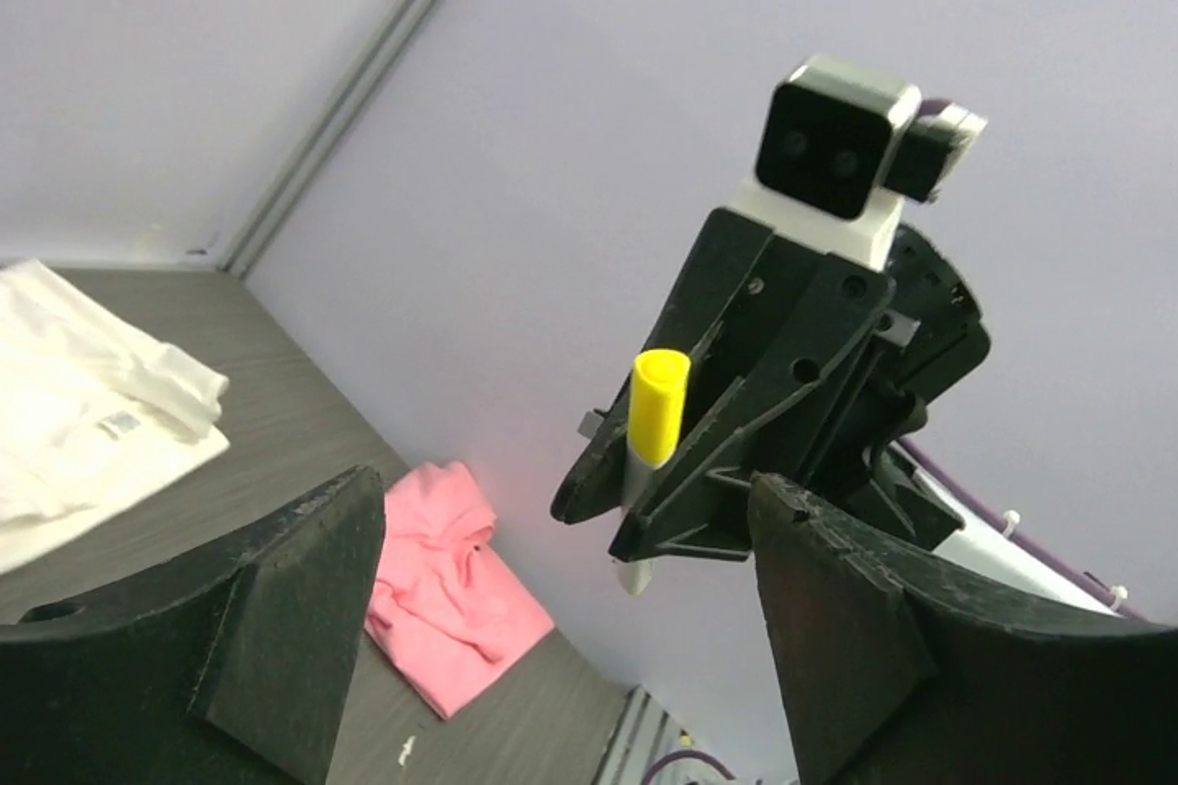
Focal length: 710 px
[request] Could a parallel gripper set to 3 centimetres close around the yellow cap?
[reply] Yes.
[request] how far away is the yellow cap from the camera in this shot
(Unit: cm) No need to be exact. Say it as you would aloud.
[reply] Sixteen centimetres.
